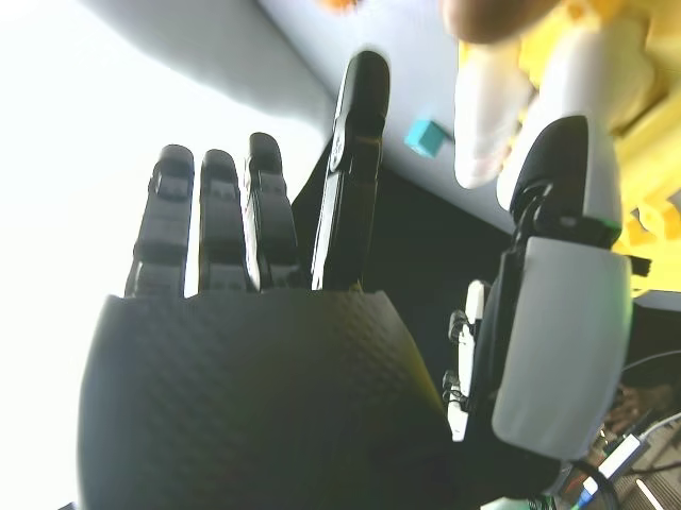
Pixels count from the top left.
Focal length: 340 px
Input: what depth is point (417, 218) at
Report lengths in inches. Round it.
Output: roughly 26 in
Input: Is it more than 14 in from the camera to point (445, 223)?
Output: yes
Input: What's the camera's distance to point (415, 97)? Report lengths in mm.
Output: roughly 325 mm
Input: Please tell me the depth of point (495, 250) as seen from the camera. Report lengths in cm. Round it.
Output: roughly 65 cm
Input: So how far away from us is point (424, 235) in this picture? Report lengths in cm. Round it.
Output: roughly 67 cm
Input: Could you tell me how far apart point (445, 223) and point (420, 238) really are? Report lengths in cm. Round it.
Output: roughly 6 cm
